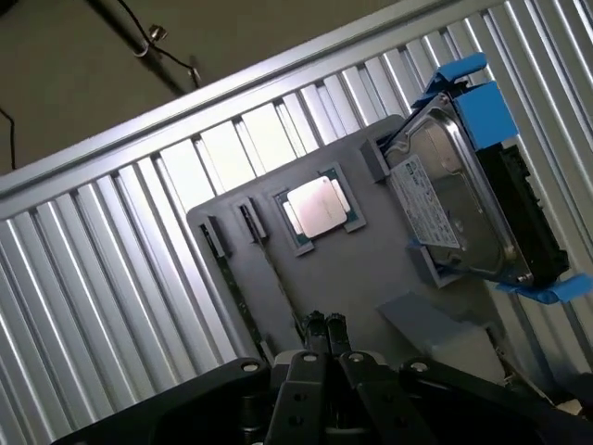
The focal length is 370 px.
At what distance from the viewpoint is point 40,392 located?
12.51 inches

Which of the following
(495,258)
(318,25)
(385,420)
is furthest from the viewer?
(318,25)

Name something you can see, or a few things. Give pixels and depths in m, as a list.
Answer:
- tray (371,270): 0.309 m

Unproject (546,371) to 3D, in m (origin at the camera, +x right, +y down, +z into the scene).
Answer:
(0.218, 0.126, 0.314)

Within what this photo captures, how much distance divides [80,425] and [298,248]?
9.76 inches

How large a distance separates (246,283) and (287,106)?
0.521 feet

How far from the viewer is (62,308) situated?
320mm

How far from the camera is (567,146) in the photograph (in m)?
0.320

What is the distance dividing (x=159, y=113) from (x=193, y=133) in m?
0.034

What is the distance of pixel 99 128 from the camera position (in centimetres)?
114.3

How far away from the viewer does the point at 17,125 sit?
1.148m

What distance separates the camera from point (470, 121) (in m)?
0.159

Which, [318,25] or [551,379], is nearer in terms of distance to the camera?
[551,379]

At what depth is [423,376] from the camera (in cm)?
9.8

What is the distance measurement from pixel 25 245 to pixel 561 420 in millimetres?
386

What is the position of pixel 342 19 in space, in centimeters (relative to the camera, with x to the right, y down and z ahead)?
(14.5, -64.7, 112.8)

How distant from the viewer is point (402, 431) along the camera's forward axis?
7.0 centimetres

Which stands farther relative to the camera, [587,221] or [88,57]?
[88,57]
